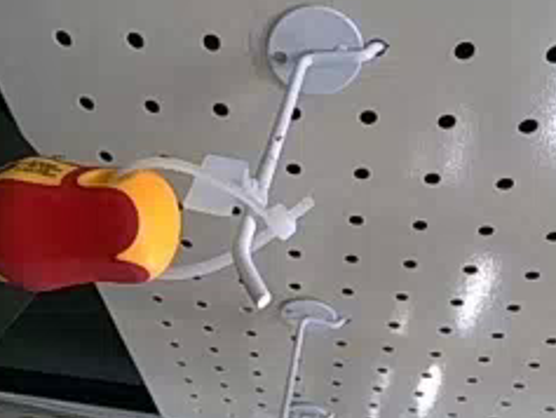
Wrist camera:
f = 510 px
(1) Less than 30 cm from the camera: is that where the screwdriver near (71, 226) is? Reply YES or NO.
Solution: YES
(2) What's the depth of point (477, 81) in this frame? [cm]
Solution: Around 18.2 cm
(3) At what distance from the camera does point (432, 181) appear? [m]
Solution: Around 0.219 m
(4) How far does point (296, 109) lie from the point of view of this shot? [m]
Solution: Around 0.205 m
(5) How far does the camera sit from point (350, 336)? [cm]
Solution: Around 31.6 cm
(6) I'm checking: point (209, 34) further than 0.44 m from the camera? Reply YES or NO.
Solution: NO
